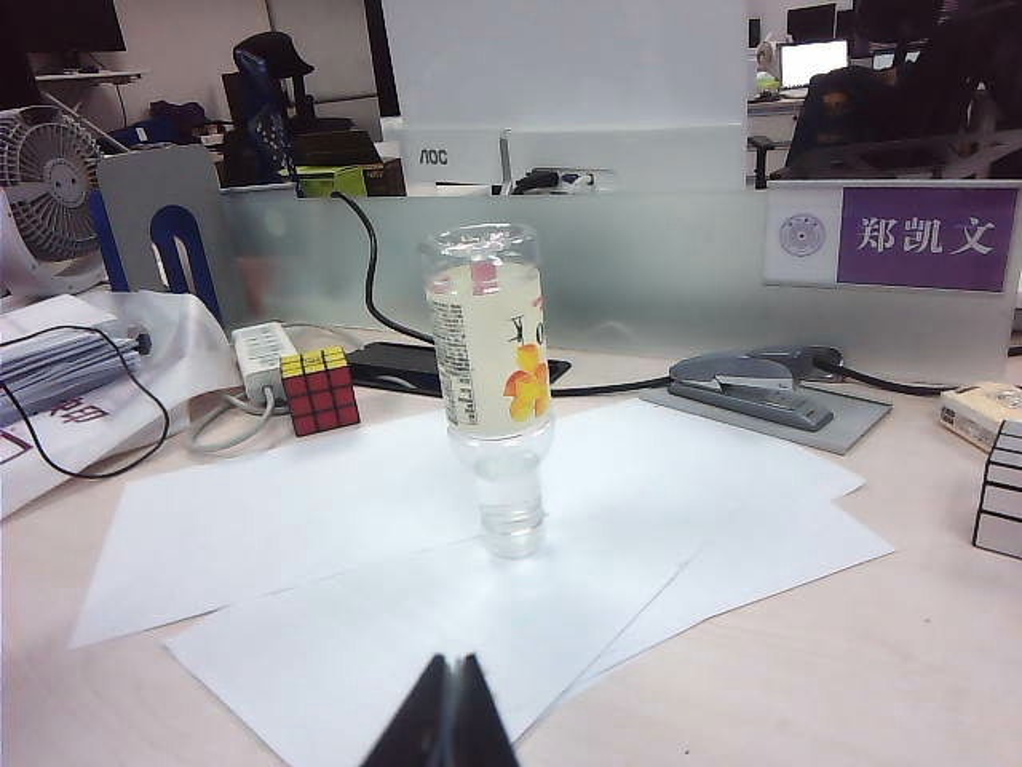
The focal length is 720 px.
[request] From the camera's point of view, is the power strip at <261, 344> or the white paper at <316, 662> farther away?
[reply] the power strip
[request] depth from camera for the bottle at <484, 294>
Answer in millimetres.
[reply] 376 mm
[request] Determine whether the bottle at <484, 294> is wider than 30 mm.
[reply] yep
